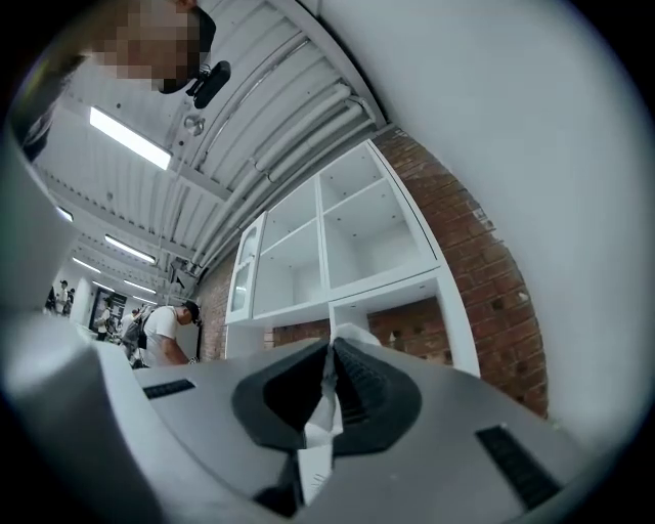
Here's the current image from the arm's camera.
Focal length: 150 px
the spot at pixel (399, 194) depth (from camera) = 38.6 centimeters
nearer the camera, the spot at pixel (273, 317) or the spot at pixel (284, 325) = The spot at pixel (273, 317)
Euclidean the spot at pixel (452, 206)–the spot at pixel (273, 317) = 87.5 centimeters
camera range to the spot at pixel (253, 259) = 71.9 centimeters
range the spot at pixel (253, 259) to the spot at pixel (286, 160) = 92.9 centimeters
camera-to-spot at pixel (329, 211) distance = 53.1 centimeters
